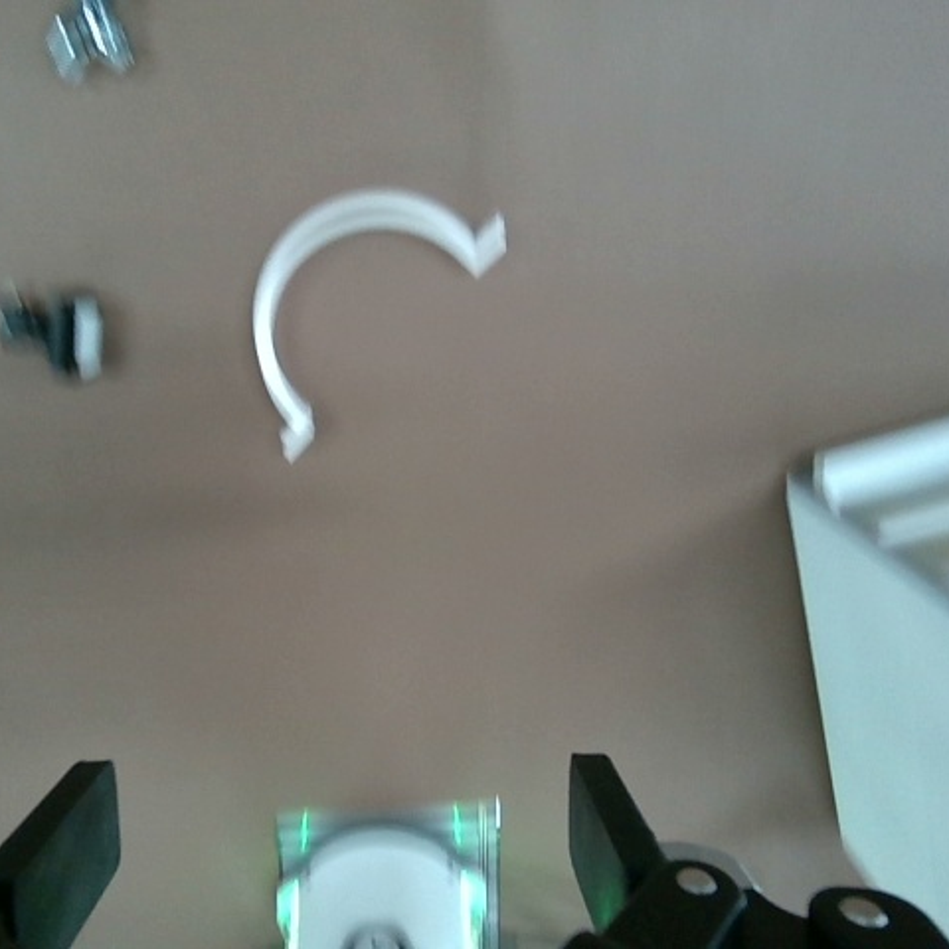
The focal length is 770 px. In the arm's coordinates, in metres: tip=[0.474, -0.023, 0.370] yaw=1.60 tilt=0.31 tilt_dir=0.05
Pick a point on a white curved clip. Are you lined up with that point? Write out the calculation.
White curved clip: at (356, 212)
Where the gripper would land: (373, 355)
Error right in the picture ~ -0.008 m
Error up in the picture ~ 0.091 m
Picture right, in the arm's axes = (cos(yaw), sin(yaw)) = (cos(1.60), sin(1.60)) = (-0.029, 1.000)
Picture up, in the arm's axes = (-sin(yaw), cos(yaw)) = (-1.000, -0.029)
Move = error right * picture right + error up * picture up = -0.008 * (-0.029, 1.000) + 0.091 * (-1.000, -0.029) = (-0.091, -0.011) m
Target = tip + move = (0.474, -0.023) + (-0.091, -0.011) = (0.383, -0.034) m
Length of the move = sqrt((-0.091)**2 + (-0.011)**2) = 0.092 m
Lined up (within 0.02 m)? 0.092 >= 0.02, so no
